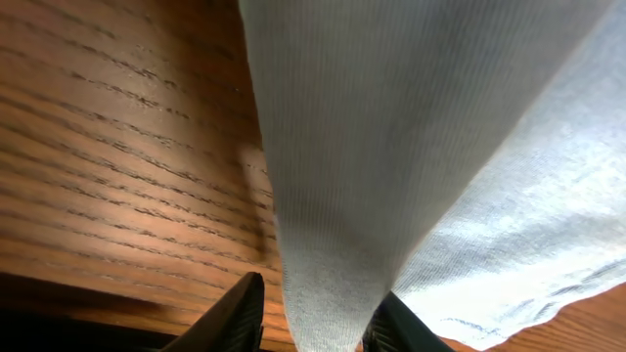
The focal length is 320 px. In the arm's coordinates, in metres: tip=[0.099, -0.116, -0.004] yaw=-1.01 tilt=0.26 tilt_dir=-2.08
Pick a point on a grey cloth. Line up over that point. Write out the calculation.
Grey cloth: at (398, 83)
Going straight down, the gripper lands at: (308, 265)
Error right in the picture: about 0.018 m
Error up in the picture: about 0.062 m
Picture right, in the arm's axes = (cos(yaw), sin(yaw)) = (cos(-1.01), sin(-1.01)) = (0.532, -0.847)
Picture up, in the arm's axes = (-sin(yaw), cos(yaw)) = (0.847, 0.532)
Move = error right * picture right + error up * picture up = 0.018 * (0.532, -0.847) + 0.062 * (0.847, 0.532) = (0.062, 0.018) m
New position = tip + move = (0.099, -0.116) + (0.062, 0.018) = (0.161, -0.098) m
Length of the move = sqrt(0.062^2 + 0.018^2) = 0.065 m
Lined up before moving (within 0.02 m)? 0.065 >= 0.02, so no
